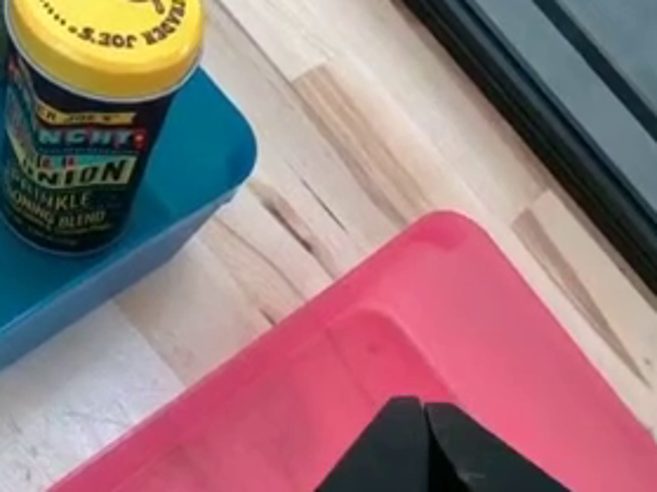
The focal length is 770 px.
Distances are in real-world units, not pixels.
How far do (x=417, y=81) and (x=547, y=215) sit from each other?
0.311ft

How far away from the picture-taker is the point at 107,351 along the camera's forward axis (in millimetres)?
275

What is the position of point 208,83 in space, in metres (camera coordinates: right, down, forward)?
(-0.039, -0.052, 0.255)

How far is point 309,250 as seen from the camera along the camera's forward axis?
327 millimetres

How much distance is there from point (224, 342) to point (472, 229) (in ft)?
0.337

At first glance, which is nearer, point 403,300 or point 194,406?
point 194,406

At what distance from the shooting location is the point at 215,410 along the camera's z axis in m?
0.281

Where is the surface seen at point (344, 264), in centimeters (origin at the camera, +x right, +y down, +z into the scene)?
(0.7, 0.9, 33.0)

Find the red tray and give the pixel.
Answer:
(545, 462)

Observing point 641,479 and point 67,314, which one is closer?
point 67,314

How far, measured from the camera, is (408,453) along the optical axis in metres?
0.084

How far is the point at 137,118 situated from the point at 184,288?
9.4cm

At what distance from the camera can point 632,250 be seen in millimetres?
394

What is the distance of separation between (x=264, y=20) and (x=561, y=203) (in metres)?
0.175

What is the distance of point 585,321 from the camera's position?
14.58 inches

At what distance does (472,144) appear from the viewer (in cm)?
39.1

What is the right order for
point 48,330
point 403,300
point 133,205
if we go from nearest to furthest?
point 48,330
point 133,205
point 403,300

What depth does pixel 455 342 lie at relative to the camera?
0.314m
